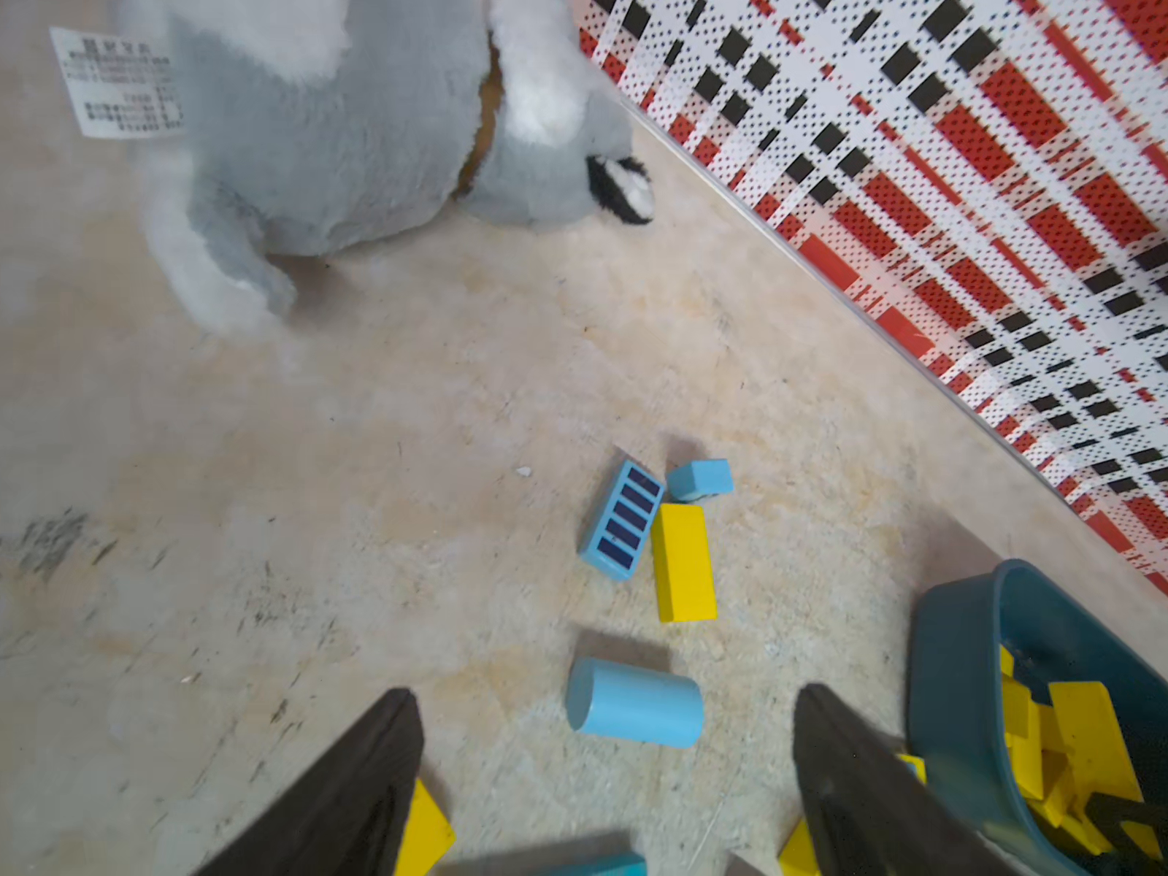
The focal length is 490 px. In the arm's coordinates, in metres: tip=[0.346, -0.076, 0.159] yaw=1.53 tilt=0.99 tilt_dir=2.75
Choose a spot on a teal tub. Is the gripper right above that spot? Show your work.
Teal tub: at (955, 734)
Going straight down, the gripper lands at: (447, 694)
Gap right in the image ≈ 0.290 m
Gap up in the image ≈ -0.023 m
Image right, in the arm's axes = (cos(yaw), sin(yaw)) = (cos(1.53), sin(1.53)) = (0.041, 0.999)
Image up, in the arm's axes = (-sin(yaw), cos(yaw)) = (-0.999, 0.041)
Move = gap right × image right + gap up × image up = 0.290 × (0.041, 0.999) + (-0.023) × (-0.999, 0.041) = (0.035, 0.289) m
Goal = tip + move = (0.346, -0.076) + (0.035, 0.289) = (0.381, 0.213) m
Length of the move = √(0.035² + 0.289²) = 0.291 m
Lined up (within 0.02 m)? 0.291 ≥ 0.02, so no
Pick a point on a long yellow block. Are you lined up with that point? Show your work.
Long yellow block: at (677, 533)
Going straight down, the gripper lands at: (447, 694)
Gap right in the image ≈ 0.114 m
Gap up in the image ≈ 0.076 m
Image right, in the arm's axes = (cos(yaw), sin(yaw)) = (cos(1.53), sin(1.53)) = (0.041, 0.999)
Image up, in the arm's axes = (-sin(yaw), cos(yaw)) = (-0.999, 0.041)
Move = gap right × image right + gap up × image up = 0.114 × (0.041, 0.999) + 0.076 × (-0.999, 0.041) = (-0.071, 0.117) m
Goal = tip + move = (0.346, -0.076) + (-0.071, 0.117) = (0.275, 0.041) m
Length of the move = √((-0.071)² + 0.117²) = 0.137 m
Lined up (within 0.02 m)? 0.137 ≥ 0.02, so no
